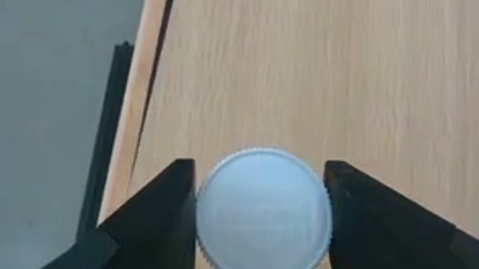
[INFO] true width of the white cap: 25 mm
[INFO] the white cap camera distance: 98 mm
